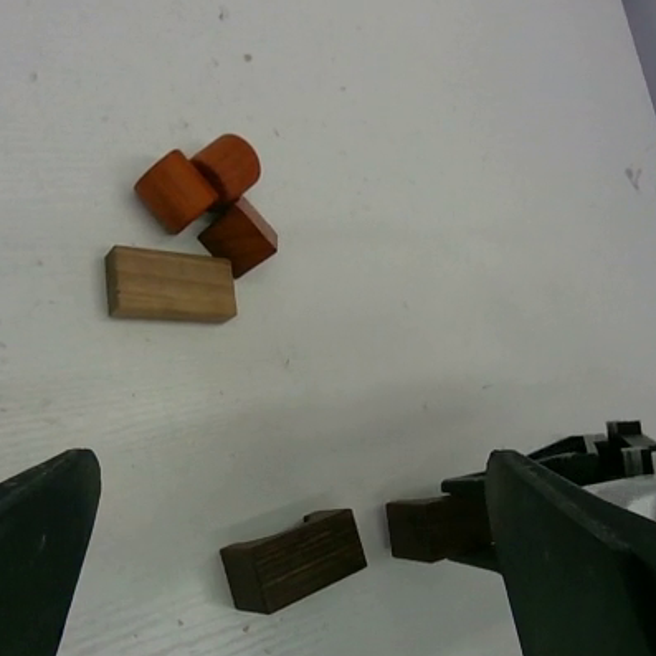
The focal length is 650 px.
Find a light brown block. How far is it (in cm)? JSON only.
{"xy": [151, 285], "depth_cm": 29.5}
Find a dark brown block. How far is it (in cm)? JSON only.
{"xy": [271, 572], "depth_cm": 28.1}
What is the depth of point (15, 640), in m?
0.110
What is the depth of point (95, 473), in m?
0.153
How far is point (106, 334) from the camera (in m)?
0.292
